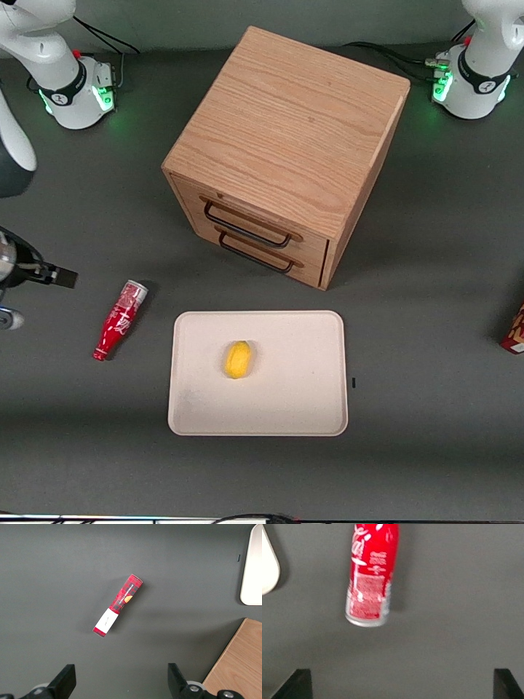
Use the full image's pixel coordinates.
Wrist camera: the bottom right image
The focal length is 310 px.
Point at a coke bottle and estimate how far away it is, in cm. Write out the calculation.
Position in the image: (373, 557)
Edge pixels: (351, 542), (398, 547)
Span in pixels = sqrt((398 - 351)^2 + (547 - 542)^2) = 47 px
Real span ≈ 5.1 cm
Depth = focal length * real span / span in pixels = 310 * 5.1 / 47 = 33.6 cm
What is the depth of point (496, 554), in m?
0.39
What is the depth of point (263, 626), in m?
0.41
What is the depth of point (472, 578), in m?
0.40
